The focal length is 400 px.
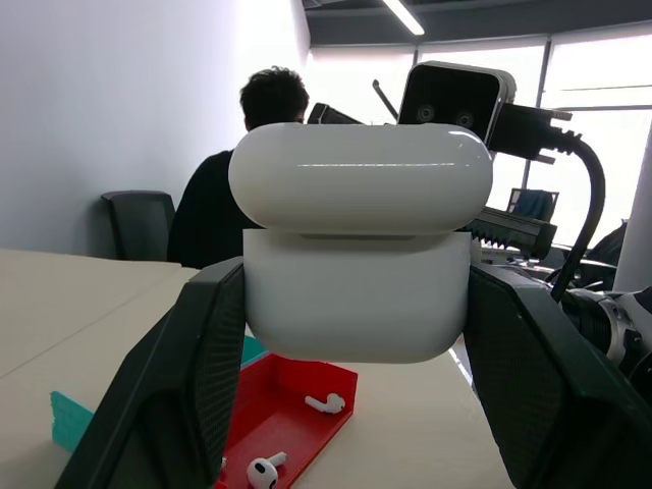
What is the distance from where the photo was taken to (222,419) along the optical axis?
75 mm

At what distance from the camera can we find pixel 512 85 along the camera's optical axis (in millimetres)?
175

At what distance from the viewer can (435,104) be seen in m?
0.18

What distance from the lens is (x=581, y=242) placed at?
181mm

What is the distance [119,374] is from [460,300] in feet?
0.22

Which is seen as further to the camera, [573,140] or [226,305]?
[573,140]

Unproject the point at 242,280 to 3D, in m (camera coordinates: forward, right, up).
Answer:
(0.092, -0.019, -0.008)

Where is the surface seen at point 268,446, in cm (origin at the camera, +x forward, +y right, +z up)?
(28.1, -3.9, -14.2)

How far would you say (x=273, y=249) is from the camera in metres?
0.09

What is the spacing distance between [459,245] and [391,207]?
0.02m

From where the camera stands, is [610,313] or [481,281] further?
[610,313]

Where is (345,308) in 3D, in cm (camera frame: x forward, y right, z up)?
(8.6, 0.5, -1.3)

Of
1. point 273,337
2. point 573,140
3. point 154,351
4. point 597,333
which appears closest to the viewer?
point 154,351

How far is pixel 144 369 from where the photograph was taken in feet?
0.20

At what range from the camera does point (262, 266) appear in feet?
0.29

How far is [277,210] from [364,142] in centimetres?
2.1

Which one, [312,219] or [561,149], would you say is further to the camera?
[561,149]

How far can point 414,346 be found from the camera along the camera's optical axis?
87 mm

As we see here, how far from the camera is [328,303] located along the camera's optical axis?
0.284ft

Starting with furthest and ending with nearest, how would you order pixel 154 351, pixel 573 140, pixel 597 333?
pixel 597 333
pixel 573 140
pixel 154 351

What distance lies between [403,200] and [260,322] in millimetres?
41

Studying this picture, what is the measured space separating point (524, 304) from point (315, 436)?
0.886 ft

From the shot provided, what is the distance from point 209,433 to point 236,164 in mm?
50
